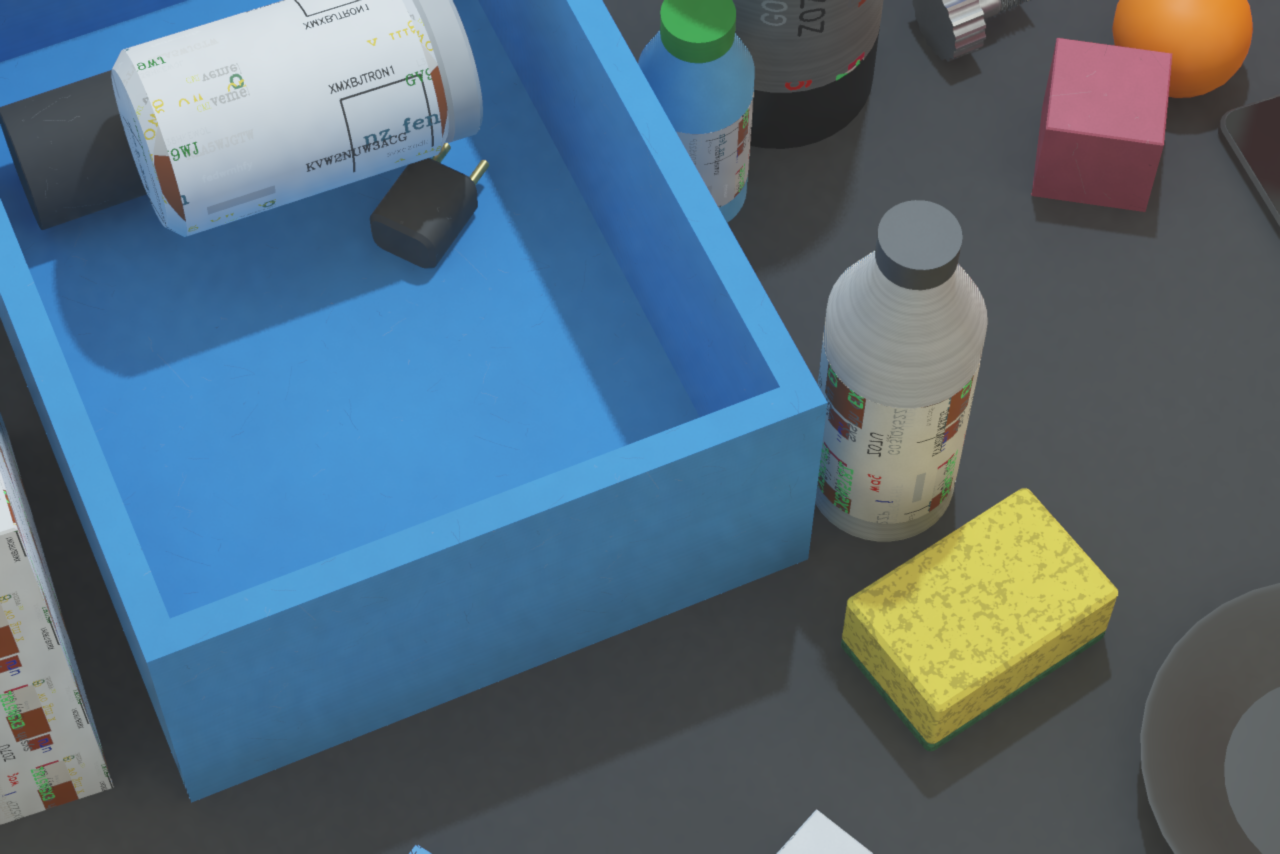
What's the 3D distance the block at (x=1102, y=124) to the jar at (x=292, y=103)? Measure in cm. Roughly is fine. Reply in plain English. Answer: The block at (x=1102, y=124) and the jar at (x=292, y=103) sit about 34 centimetres from each other.
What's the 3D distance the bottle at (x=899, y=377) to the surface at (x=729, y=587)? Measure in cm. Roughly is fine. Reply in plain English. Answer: The bottle at (x=899, y=377) and the surface at (x=729, y=587) sit about 14 centimetres from each other.
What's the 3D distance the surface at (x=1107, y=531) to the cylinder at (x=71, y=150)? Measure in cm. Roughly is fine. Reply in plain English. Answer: The surface at (x=1107, y=531) and the cylinder at (x=71, y=150) sit about 45 centimetres from each other.
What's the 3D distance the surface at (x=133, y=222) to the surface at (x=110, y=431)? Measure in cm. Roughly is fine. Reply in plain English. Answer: The surface at (x=133, y=222) and the surface at (x=110, y=431) sit about 10 centimetres from each other.
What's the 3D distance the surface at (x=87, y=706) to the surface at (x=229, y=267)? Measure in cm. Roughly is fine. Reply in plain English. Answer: The surface at (x=87, y=706) and the surface at (x=229, y=267) sit about 22 centimetres from each other.
